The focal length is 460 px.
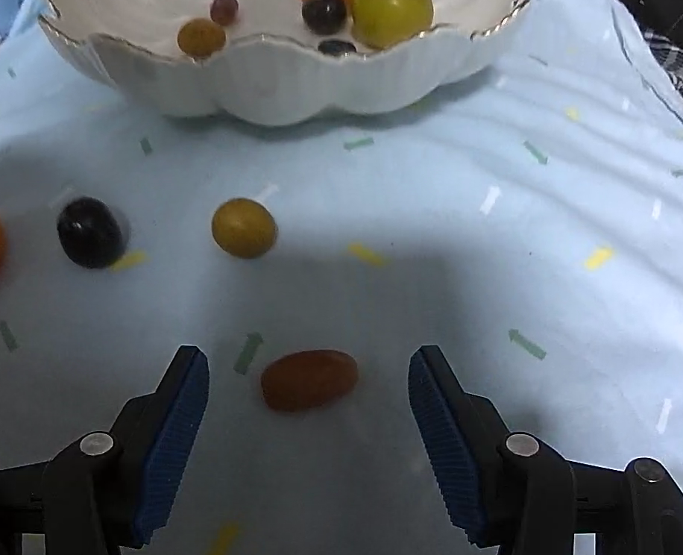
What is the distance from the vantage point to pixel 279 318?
0.513ft

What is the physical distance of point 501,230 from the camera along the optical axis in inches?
7.13

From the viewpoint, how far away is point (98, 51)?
0.143 m

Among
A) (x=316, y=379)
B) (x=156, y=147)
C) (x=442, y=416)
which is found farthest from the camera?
(x=156, y=147)

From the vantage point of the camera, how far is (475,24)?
22.1cm

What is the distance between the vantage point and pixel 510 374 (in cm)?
14.6

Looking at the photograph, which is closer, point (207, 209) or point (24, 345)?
point (24, 345)

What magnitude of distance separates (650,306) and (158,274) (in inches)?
7.81

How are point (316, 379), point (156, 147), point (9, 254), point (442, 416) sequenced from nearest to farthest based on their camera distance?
point (442, 416)
point (316, 379)
point (9, 254)
point (156, 147)

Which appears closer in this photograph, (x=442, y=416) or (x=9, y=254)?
(x=442, y=416)

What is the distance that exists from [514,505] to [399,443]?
66 millimetres

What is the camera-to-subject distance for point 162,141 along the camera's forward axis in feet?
0.669

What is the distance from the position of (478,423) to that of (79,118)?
9.53 inches

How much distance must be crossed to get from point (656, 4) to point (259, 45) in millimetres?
413

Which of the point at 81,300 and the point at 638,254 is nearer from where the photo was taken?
the point at 81,300

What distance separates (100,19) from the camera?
22.0 centimetres

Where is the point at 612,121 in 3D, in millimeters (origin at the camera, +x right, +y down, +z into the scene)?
(169, -90, 235)

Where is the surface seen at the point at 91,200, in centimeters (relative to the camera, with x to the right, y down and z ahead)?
(-9.7, -2.8, 15.7)

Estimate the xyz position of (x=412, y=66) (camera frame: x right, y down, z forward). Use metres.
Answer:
(0.028, -0.078, 0.157)

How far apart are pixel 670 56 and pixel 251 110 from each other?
0.377m

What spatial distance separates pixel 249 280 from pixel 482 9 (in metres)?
0.202

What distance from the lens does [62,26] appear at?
0.173 m

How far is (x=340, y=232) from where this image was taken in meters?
0.177
